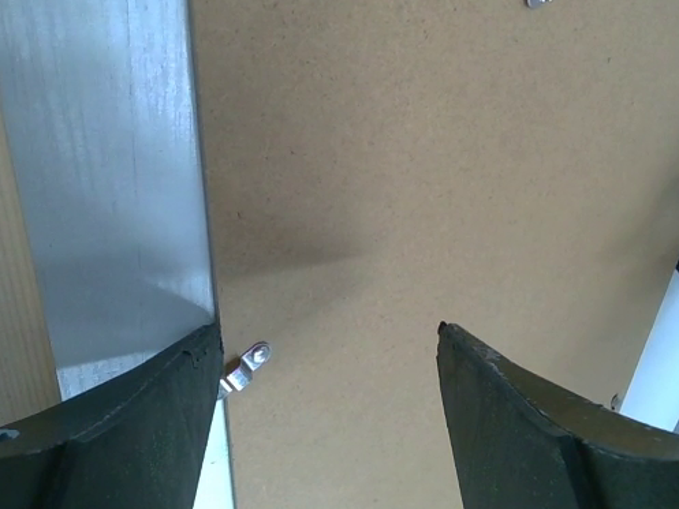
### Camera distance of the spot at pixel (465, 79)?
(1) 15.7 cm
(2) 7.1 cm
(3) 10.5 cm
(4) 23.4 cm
1

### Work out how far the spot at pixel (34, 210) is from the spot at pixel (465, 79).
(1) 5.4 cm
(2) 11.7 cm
2

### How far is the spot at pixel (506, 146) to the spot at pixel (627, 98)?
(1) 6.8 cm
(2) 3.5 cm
1

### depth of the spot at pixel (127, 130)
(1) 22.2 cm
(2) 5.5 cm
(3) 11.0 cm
3

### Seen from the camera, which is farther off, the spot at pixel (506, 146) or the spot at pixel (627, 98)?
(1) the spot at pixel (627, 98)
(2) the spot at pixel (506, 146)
1

